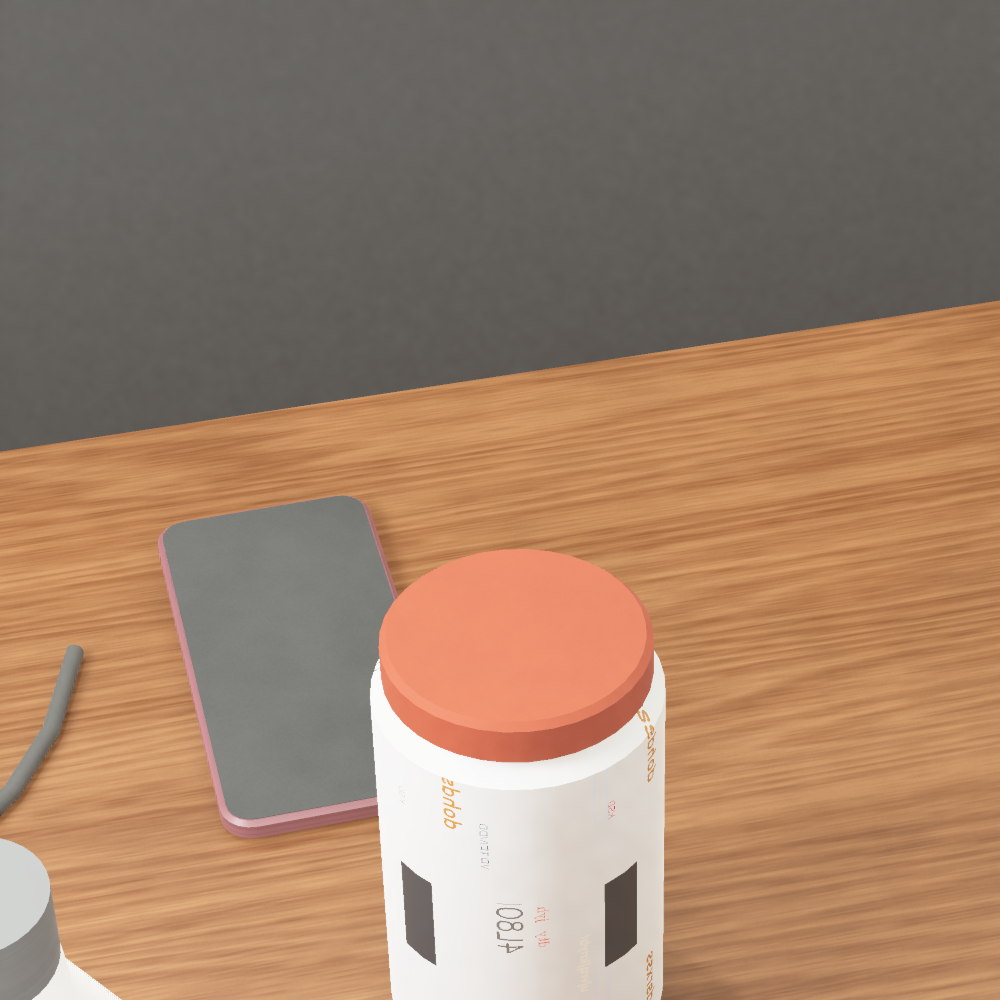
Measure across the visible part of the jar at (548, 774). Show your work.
Physical span ≈ 8.0 cm
Endpoints: (376, 774), (664, 774)
Span in pixels = 664 − 376 = 288 px
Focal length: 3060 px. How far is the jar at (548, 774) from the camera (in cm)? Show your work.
Distance from the camera = focal length × physical span / span in pixels = 3060 × 8.0 / 288 = 85.0 cm
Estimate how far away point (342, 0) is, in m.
1.33
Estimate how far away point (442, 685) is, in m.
0.82
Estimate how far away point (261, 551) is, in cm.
108.6
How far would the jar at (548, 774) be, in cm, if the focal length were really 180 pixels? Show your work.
Distance from the camera = focal length × physical span / span in pixels = 180 × 8.0 / 288 = 5.0 cm
